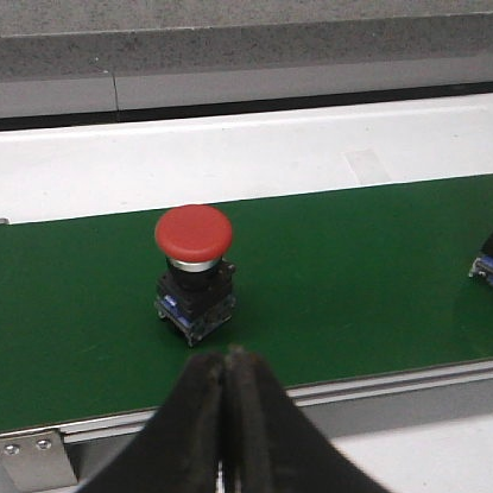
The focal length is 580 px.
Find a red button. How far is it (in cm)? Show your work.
Location: (194, 234)
Edges: (155, 233), (232, 233)
Size in pixels = 232 − 155 = 77 px
Physical size ≈ 3.8 cm
Depth = focal length × physical size / size in pixels = 580 × 3.8 / 77 = 28.6 cm
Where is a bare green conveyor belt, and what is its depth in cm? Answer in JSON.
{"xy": [17, 326], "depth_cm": 33.3}
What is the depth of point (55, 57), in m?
0.512
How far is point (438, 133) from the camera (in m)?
0.577
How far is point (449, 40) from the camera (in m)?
0.556
